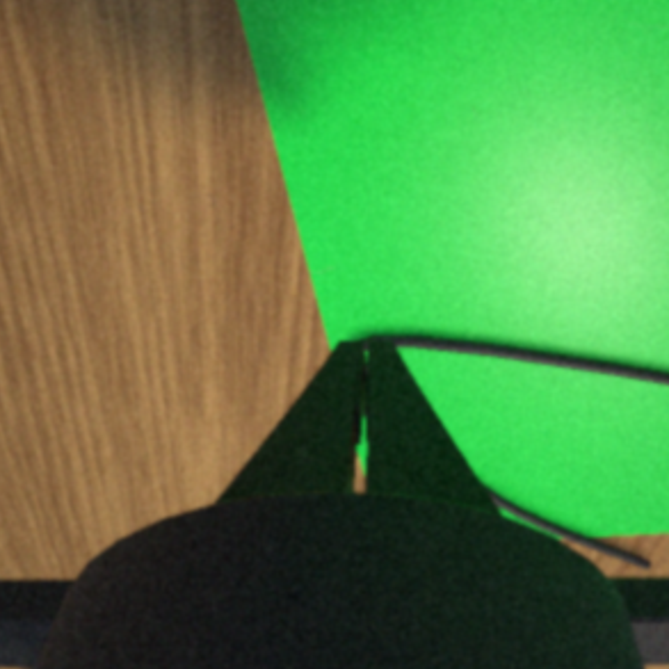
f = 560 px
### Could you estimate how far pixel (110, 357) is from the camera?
232 mm or so.

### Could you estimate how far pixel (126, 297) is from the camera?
210 mm or so.

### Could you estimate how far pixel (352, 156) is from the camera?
161 mm or so.

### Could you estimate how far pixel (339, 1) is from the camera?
133 mm or so.

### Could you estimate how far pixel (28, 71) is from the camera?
157 mm or so.

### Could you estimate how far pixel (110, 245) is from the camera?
195 mm or so.

